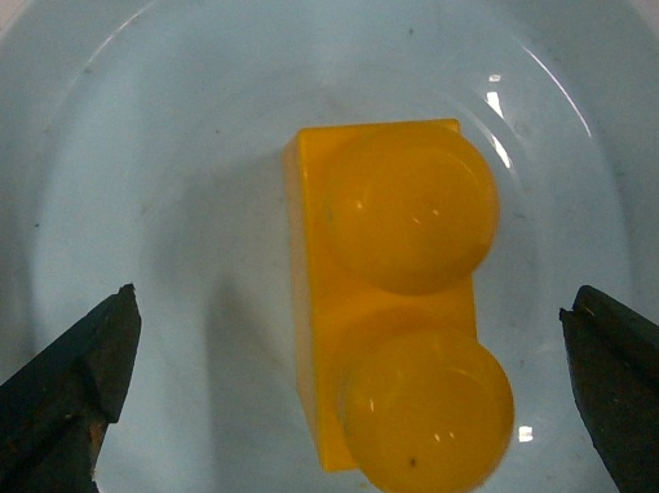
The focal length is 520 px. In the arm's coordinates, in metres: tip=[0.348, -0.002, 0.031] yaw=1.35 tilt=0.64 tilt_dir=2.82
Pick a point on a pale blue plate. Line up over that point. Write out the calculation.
Pale blue plate: at (137, 109)
Going straight down, the gripper lands at: (345, 317)
Gap right in the image: about -0.045 m
Gap up in the image: about 0.048 m
Image right, in the arm's axes = (cos(yaw), sin(yaw)) = (cos(1.35), sin(1.35)) = (0.219, 0.976)
Image up, in the arm's axes = (-sin(yaw), cos(yaw)) = (-0.976, 0.219)
Move = gap right * image right + gap up * image up = -0.045 * (0.219, 0.976) + 0.048 * (-0.976, 0.219) = (-0.057, -0.033) m
Target = tip + move = (0.348, -0.002) + (-0.057, -0.033) = (0.291, -0.035) m
Distance to move = sqrt((-0.057)^2 + (-0.033)^2) = 0.066 m
Already lined up (within 0.02 m)? 0.066 >= 0.02, so no
